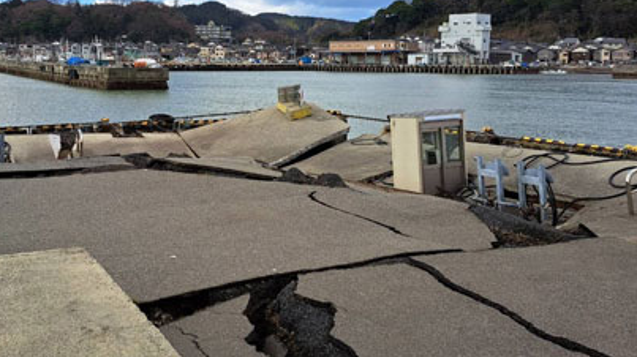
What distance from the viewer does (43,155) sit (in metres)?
12.6

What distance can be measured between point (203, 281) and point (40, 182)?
3387mm

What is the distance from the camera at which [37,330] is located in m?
2.57

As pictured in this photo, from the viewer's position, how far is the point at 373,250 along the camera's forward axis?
4424 mm

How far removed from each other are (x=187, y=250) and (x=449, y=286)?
169 cm

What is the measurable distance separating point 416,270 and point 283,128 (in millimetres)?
10529

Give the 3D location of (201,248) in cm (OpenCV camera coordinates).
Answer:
(-79, 47, 425)

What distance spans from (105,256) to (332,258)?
1.47 meters

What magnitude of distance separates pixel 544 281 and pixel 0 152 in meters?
9.61

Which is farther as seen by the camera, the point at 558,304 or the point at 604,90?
the point at 604,90

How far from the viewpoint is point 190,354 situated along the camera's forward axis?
2905 mm

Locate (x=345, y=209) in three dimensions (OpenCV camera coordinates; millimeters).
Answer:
(231, 271, 5659)

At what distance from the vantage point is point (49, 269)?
3.30 m

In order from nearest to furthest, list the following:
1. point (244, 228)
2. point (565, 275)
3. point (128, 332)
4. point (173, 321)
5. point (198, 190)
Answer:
1. point (128, 332)
2. point (173, 321)
3. point (565, 275)
4. point (244, 228)
5. point (198, 190)

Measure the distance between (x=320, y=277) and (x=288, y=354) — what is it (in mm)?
846

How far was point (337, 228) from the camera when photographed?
16.4 feet

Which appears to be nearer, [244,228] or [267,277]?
[267,277]

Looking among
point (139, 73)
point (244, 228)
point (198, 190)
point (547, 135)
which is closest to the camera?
point (244, 228)

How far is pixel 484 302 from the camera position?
355cm

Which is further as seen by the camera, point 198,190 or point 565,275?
point 198,190

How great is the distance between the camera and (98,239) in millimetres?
4374

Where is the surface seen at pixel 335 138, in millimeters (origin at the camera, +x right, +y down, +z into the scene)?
(371, -892, 14039)

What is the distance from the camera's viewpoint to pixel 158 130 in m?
16.1
